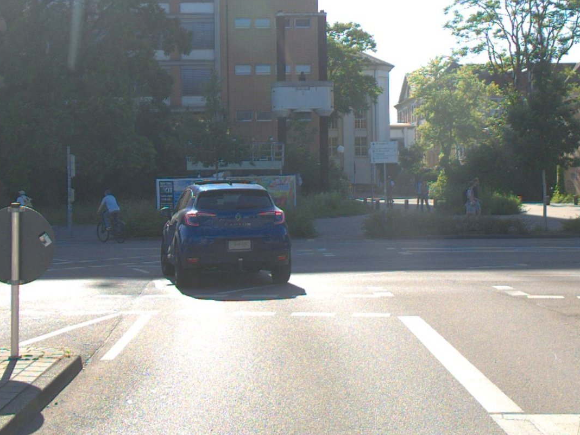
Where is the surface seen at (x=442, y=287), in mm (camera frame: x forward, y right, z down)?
(12491, 2161, 947)

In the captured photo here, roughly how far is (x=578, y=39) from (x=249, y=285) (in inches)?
1978

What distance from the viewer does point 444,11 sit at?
61.0 m

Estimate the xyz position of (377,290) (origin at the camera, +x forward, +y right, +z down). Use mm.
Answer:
(12436, 1230, 977)

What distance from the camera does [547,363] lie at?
24.2 feet

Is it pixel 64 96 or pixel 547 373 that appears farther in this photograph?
pixel 64 96

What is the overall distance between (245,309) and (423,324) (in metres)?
2.36

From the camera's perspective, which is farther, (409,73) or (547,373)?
(409,73)

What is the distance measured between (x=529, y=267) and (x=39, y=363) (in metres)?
11.4

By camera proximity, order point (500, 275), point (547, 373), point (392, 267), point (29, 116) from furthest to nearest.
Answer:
point (29, 116), point (392, 267), point (500, 275), point (547, 373)

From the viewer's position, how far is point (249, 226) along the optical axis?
42.7ft

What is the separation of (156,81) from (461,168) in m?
25.7

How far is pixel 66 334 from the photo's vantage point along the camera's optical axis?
8990 mm

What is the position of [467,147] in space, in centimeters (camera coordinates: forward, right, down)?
(7205, 1465, -547)

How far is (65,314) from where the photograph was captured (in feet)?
34.7

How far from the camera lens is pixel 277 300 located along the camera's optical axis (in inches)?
454

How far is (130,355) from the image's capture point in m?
7.82

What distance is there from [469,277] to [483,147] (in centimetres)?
5050

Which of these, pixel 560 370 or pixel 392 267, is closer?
pixel 560 370

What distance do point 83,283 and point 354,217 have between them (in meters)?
26.7

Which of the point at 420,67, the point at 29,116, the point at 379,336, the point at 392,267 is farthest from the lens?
the point at 420,67

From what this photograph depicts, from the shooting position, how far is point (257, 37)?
2790 inches

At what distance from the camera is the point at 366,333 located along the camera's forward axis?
28.8 feet
